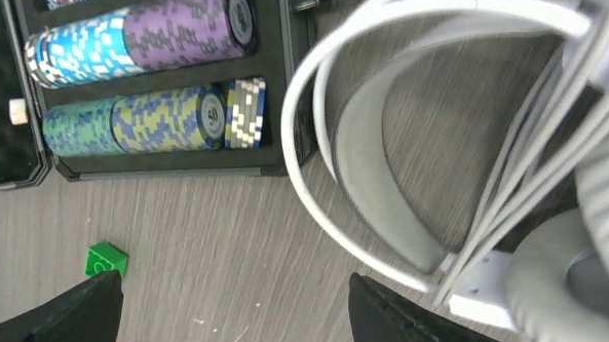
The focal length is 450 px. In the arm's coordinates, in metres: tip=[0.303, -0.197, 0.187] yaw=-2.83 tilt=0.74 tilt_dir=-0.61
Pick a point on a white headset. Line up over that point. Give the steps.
White headset: at (505, 291)
Where the gripper would land: (348, 198)
Offset right in the image ≈ 0.087 m
Offset up in the image ≈ -0.040 m
Image right, in the arm's axes = (cos(yaw), sin(yaw)) = (cos(-2.83), sin(-2.83)) = (-0.952, -0.307)
Image up, in the arm's axes = (-sin(yaw), cos(yaw)) = (0.307, -0.952)
Move = offset right · image right + offset up · image up = 0.087 · (-0.952, -0.307) + (-0.040) · (0.307, -0.952) = (-0.095, 0.011) m
New position = tip + move = (0.303, -0.197) + (-0.095, 0.011) = (0.208, -0.186) m
Distance to move = √((-0.095)² + 0.011²) = 0.096 m
Lined up already (within 0.02 m)? 0.096 ≥ 0.02, so no
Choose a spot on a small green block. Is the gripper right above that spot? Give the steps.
Small green block: at (106, 258)
Where the gripper would land: (348, 198)
Offset right in the image ≈ -0.220 m
Offset up in the image ≈ -0.085 m
Image right, in the arm's axes = (cos(yaw), sin(yaw)) = (cos(-2.83), sin(-2.83)) = (-0.952, -0.307)
Image up, in the arm's axes = (-sin(yaw), cos(yaw)) = (0.307, -0.952)
Move = offset right · image right + offset up · image up = -0.220 · (-0.952, -0.307) + (-0.085) · (0.307, -0.952) = (0.183, 0.148) m
New position = tip + move = (0.303, -0.197) + (0.183, 0.148) = (0.486, -0.049) m
Distance to move = √(0.183² + 0.148²) = 0.235 m
Lined up (within 0.02 m)? 0.235 ≥ 0.02, so no
